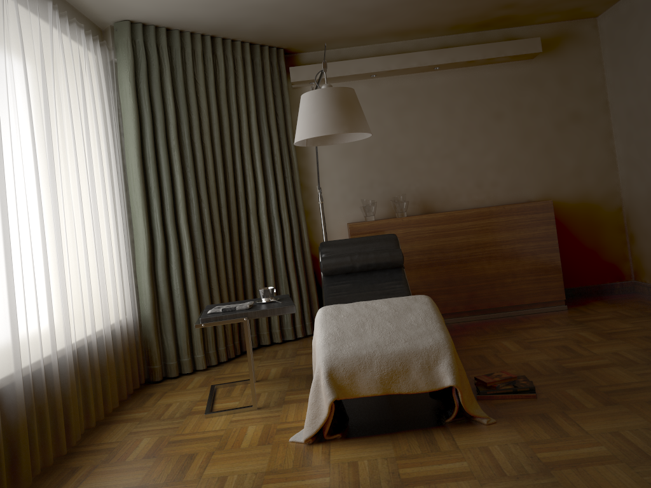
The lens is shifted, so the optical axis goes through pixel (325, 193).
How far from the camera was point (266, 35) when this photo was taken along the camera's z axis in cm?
450

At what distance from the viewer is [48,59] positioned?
2908mm

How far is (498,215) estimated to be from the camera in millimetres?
4571

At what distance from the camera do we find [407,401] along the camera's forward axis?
9.34 feet

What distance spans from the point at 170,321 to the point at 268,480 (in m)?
1.91

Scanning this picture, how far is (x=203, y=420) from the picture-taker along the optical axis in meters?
2.93

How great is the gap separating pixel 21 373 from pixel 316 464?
49.9 inches

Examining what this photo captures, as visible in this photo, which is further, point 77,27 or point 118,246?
point 118,246

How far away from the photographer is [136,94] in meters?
3.85

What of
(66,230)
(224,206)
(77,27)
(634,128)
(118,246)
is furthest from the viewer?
(634,128)

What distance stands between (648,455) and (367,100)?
3620 millimetres

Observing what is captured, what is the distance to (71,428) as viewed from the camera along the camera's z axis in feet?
8.76

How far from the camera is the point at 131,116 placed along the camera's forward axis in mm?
3816

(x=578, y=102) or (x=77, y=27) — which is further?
(x=578, y=102)

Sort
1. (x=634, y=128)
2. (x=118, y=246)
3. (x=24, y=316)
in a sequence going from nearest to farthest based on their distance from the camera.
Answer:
1. (x=24, y=316)
2. (x=118, y=246)
3. (x=634, y=128)

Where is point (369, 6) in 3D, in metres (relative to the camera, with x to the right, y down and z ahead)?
(0.32, -1.37, 4.12)

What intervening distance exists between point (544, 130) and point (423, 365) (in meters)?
3.28

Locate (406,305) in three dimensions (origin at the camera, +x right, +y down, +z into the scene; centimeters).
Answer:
(41, 56, 281)

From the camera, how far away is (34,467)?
7.78 feet

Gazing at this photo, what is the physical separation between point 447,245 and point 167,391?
2.39 m

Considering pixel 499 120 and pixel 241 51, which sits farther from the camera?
pixel 499 120

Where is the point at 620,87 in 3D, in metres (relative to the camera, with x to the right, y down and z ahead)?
(2.53, -0.91, 4.82)

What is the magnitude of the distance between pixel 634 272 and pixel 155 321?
4041 mm
